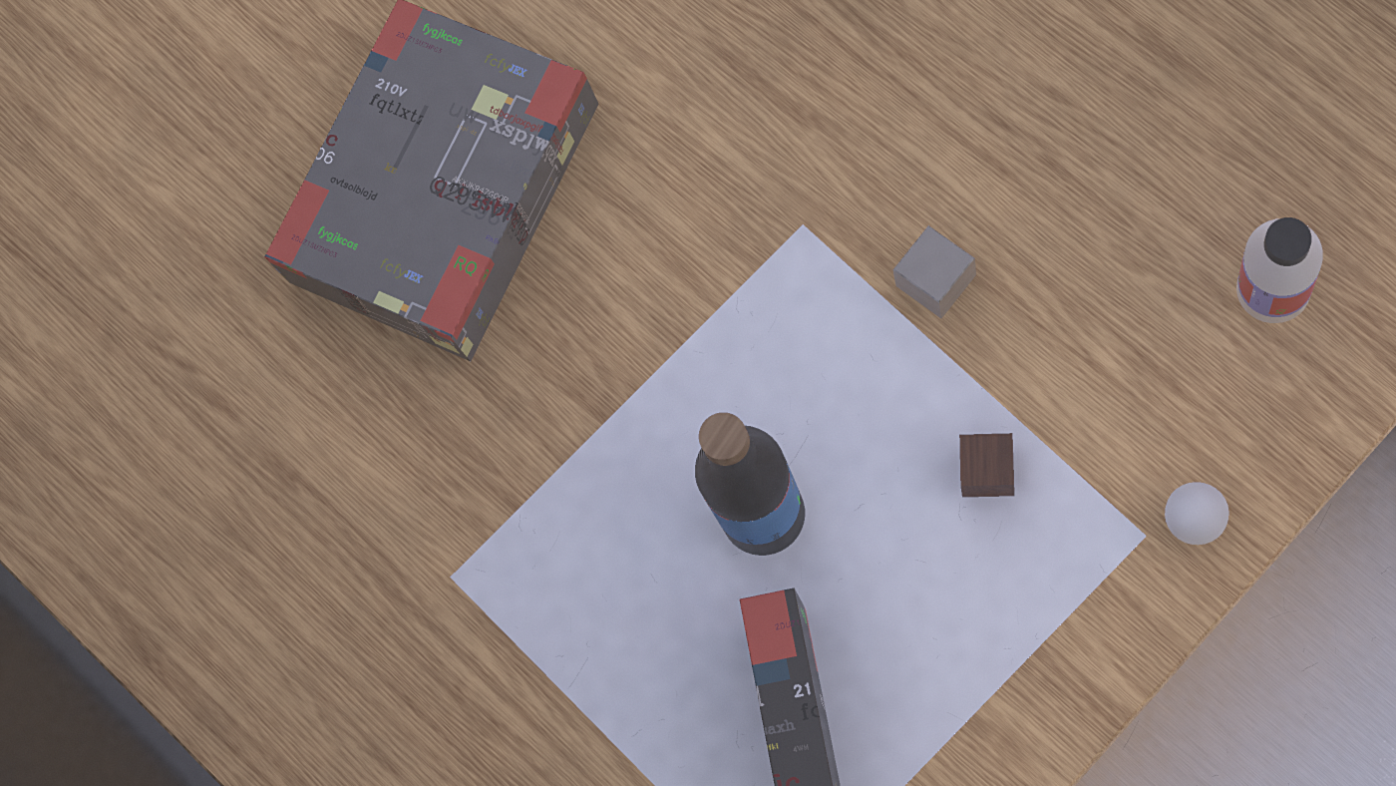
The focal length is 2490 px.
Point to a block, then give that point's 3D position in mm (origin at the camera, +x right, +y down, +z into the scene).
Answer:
(934, 271), at (166, -85, 1747)

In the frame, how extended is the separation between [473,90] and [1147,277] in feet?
1.646

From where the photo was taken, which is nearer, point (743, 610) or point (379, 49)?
point (743, 610)

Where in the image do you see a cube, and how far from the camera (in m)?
[986,465], 1.710 m

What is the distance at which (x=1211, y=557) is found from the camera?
1.711 m

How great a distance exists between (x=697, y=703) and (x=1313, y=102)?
61.4cm

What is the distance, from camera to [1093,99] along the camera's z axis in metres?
1.807

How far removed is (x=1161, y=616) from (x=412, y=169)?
616 millimetres

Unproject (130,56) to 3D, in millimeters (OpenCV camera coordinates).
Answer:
(-437, -259, 1919)

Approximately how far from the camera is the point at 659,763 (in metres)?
1.724

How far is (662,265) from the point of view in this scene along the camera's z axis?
5.965ft

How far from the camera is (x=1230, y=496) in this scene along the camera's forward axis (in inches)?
67.72

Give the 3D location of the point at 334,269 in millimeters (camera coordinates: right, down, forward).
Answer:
(-260, -88, 1782)

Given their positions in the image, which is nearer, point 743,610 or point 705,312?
point 743,610

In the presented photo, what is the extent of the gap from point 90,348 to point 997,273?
0.675 metres

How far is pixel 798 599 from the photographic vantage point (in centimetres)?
167.3

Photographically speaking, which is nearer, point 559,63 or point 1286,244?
point 1286,244

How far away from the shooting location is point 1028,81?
1.817 meters

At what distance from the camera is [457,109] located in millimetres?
1802
